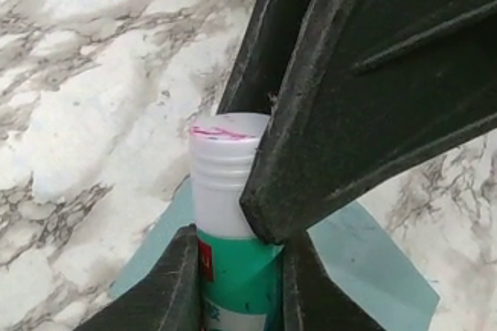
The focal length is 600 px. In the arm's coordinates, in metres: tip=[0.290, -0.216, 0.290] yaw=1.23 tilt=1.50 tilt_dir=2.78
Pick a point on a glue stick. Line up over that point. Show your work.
Glue stick: at (237, 266)
Spot straight below the gripper: (247, 243)
Gap right in the image ≈ -0.006 m
Gap up in the image ≈ -0.016 m
Image right, in the arm's axes = (cos(yaw), sin(yaw)) = (cos(1.23), sin(1.23)) = (0.334, 0.942)
Image up, in the arm's axes = (-sin(yaw), cos(yaw)) = (-0.942, 0.334)
Move = gap right · image right + gap up · image up = -0.006 · (0.334, 0.942) + (-0.016) · (-0.942, 0.334) = (0.013, -0.011) m
Target = tip + move = (0.290, -0.216) + (0.013, -0.011) = (0.303, -0.227) m
Distance to move = √(0.013² + (-0.011)²) = 0.017 m
Lined up to begin with (within 0.02 m)? 0.017 < 0.02, so yes
